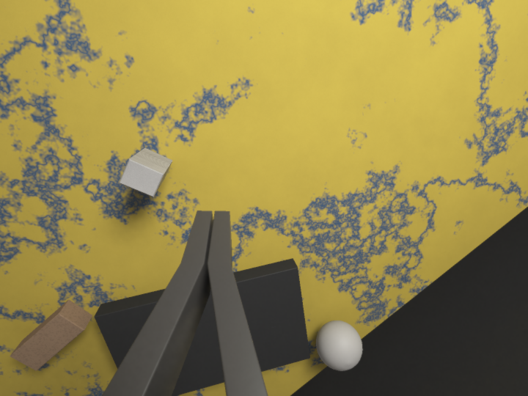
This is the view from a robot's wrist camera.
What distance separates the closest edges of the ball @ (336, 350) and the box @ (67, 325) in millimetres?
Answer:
282 mm
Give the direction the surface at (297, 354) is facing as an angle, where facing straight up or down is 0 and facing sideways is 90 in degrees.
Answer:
0°
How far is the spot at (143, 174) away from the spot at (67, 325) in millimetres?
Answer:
210 mm
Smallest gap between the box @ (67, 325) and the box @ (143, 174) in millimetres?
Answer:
178 mm
